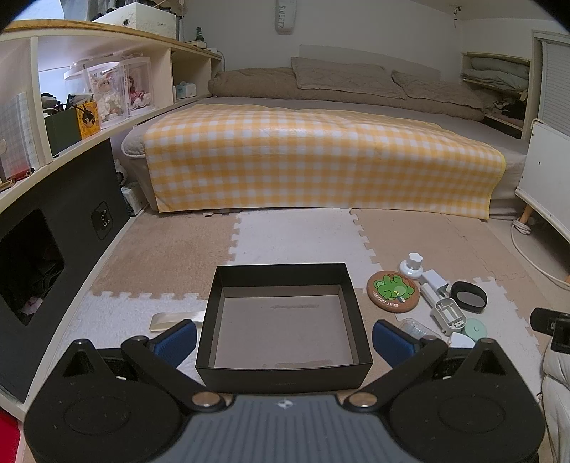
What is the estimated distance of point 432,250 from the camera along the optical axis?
542mm

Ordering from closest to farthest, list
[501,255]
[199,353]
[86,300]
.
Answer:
[199,353] < [86,300] < [501,255]

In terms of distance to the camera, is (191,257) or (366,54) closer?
(191,257)

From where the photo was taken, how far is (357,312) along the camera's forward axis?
344 mm

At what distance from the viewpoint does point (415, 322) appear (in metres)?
0.375

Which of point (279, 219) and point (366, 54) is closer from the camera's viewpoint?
point (279, 219)

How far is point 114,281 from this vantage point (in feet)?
1.522

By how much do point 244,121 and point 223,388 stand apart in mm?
532

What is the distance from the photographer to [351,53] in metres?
1.489

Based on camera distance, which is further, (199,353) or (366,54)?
(366,54)

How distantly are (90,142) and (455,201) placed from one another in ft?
3.156

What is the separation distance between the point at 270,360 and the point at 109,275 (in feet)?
1.287

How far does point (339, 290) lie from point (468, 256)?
1.194 feet

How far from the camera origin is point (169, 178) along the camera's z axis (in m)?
0.592

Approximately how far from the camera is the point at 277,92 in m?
1.379

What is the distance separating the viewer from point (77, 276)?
0.436 meters

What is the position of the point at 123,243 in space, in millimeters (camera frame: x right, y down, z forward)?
(-395, -40, 568)

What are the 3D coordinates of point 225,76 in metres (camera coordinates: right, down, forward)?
(-0.366, -1.156, 1.354)

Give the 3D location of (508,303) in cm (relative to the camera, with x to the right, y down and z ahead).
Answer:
(46.8, 9.0, 40.1)

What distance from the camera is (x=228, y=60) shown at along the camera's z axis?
149.0 cm

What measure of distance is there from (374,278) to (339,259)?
87mm

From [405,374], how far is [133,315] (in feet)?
1.477

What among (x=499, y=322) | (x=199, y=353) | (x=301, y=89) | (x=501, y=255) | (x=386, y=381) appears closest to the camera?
(x=386, y=381)
